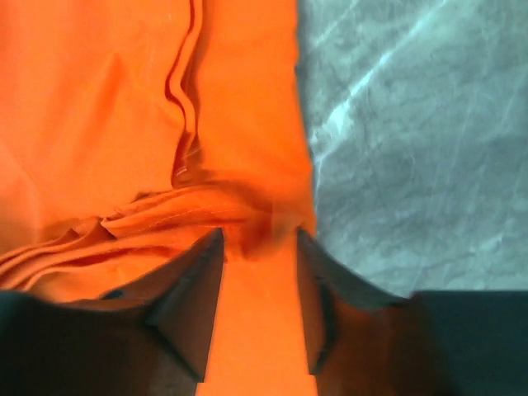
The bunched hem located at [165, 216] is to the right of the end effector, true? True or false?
false
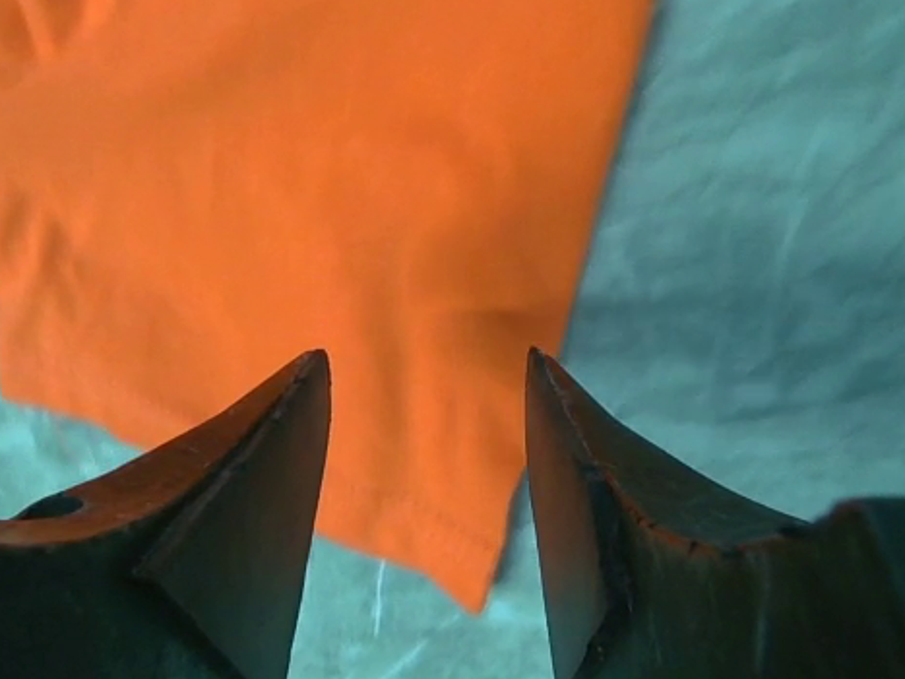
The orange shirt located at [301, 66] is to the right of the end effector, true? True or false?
false
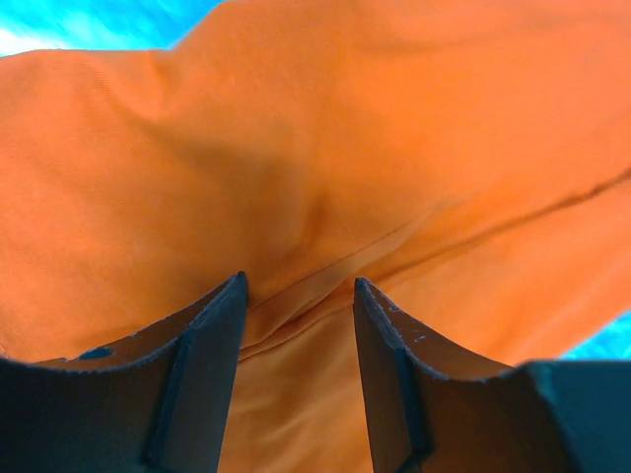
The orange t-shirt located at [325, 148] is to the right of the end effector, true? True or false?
true
